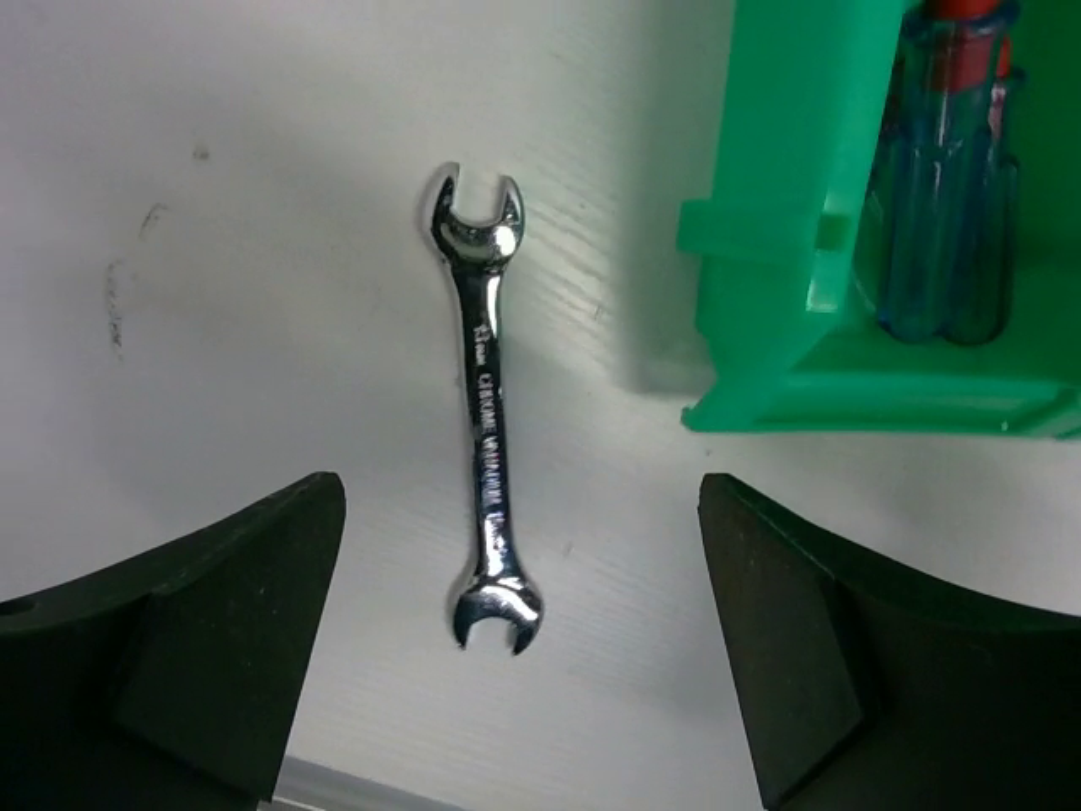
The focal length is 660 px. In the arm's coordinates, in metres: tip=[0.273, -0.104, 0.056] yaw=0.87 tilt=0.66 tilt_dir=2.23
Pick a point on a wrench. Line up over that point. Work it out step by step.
Wrench: pixel (478, 252)
Spot straight below the gripper: (495, 421)
Gap right in the image ≈ -0.004 m
Gap up in the image ≈ 0.051 m
Image right, in the arm's axes = (cos(yaw), sin(yaw)) = (cos(0.87), sin(0.87)) = (0.645, 0.764)
Image up, in the arm's axes = (-sin(yaw), cos(yaw)) = (-0.764, 0.645)
Move = gap right × image right + gap up × image up = -0.004 × (0.645, 0.764) + 0.051 × (-0.764, 0.645) = (-0.042, 0.030) m
Goal = tip + move = (0.273, -0.104) + (-0.042, 0.030) = (0.231, -0.074) m
Length of the move = √((-0.042)² + 0.030²) = 0.052 m
Lined up to begin with (within 0.02 m)? 0.052 ≥ 0.02, so no
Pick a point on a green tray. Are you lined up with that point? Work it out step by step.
Green tray: pixel (786, 240)
Spot straight below the gripper: (495, 421)
Gap right in the image ≈ 0.054 m
Gap up in the image ≈ 0.054 m
Image right, in the arm's axes = (cos(yaw), sin(yaw)) = (cos(0.87), sin(0.87)) = (0.645, 0.764)
Image up, in the arm's axes = (-sin(yaw), cos(yaw)) = (-0.764, 0.645)
Move = gap right × image right + gap up × image up = 0.054 × (0.645, 0.764) + 0.054 × (-0.764, 0.645) = (-0.006, 0.076) m
Goal = tip + move = (0.273, -0.104) + (-0.006, 0.076) = (0.267, -0.028) m
Length of the move = √((-0.006)² + 0.076²) = 0.076 m
Lined up (within 0.02 m)? 0.076 ≥ 0.02, so no
